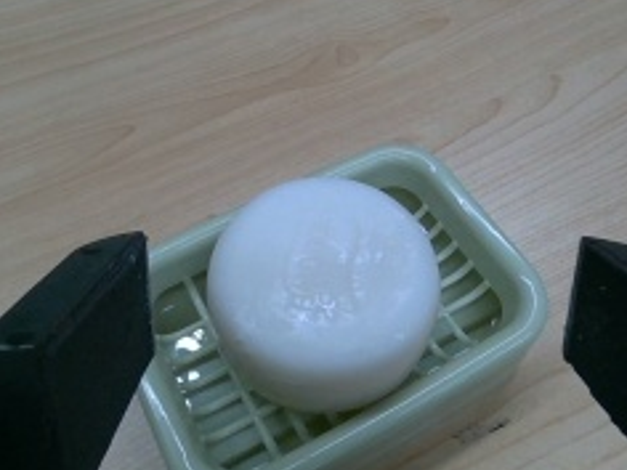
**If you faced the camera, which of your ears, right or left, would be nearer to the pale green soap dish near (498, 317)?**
Left

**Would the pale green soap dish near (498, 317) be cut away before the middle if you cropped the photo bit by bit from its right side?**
Yes

